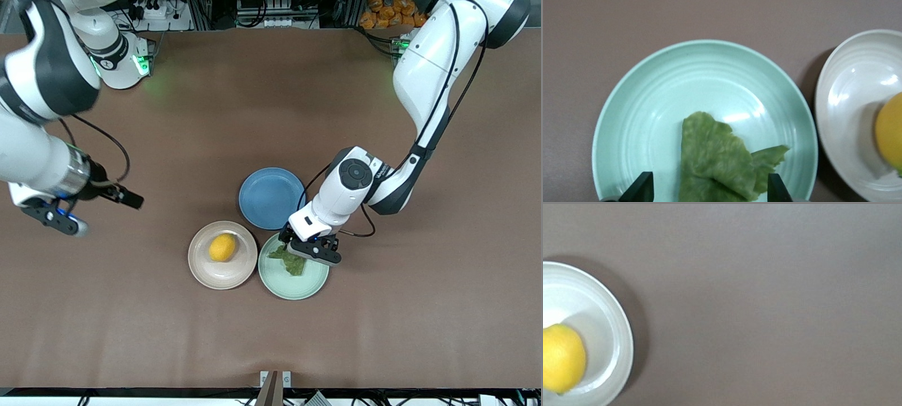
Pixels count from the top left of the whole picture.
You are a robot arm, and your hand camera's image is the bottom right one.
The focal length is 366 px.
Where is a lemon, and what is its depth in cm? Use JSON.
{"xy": [558, 359], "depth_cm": 40.4}
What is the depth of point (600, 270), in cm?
43.6
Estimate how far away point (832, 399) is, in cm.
45.5
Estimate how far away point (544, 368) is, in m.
0.404
